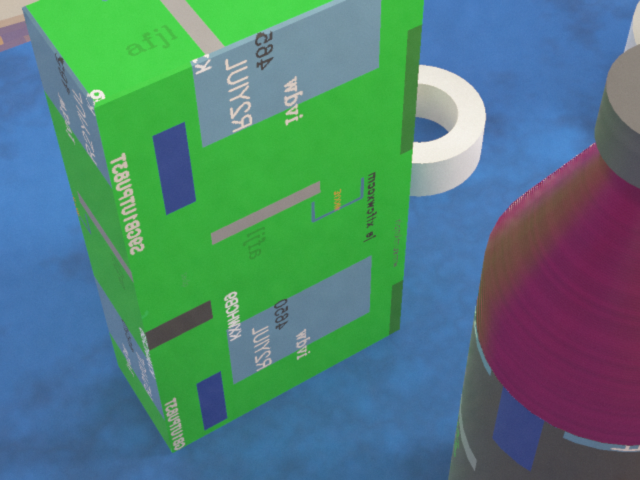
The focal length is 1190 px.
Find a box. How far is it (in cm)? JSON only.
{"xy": [235, 185], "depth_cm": 31.1}
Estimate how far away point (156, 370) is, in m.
0.351
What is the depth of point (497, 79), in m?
0.497
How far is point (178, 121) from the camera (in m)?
0.282
